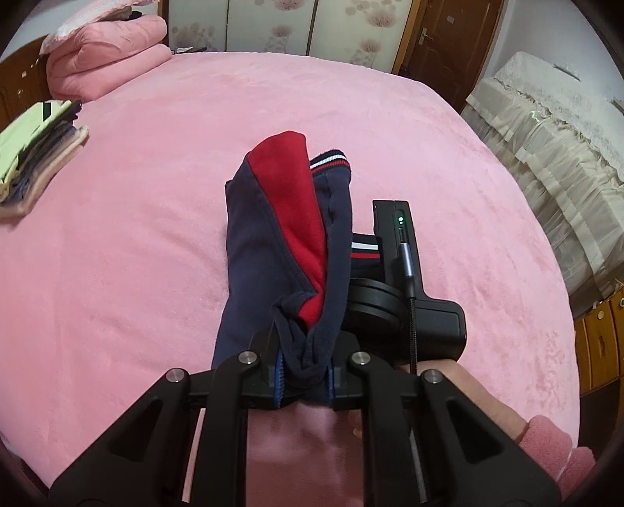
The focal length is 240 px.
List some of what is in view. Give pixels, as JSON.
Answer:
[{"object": "pink bed", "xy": [136, 254]}, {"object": "wooden door", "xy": [448, 35]}, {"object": "cloth-covered sofa", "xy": [546, 155]}]

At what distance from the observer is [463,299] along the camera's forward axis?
245 millimetres

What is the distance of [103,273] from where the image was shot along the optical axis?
0.193m

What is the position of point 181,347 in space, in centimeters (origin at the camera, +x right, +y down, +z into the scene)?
(-11.2, 8.3, 17.8)

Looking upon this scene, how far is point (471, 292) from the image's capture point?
25.1 cm

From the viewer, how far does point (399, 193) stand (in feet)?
1.097

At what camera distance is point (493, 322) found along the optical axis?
0.230 m

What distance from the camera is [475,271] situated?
0.270 m

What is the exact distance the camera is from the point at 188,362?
0.568ft

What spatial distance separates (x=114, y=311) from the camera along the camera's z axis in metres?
0.178
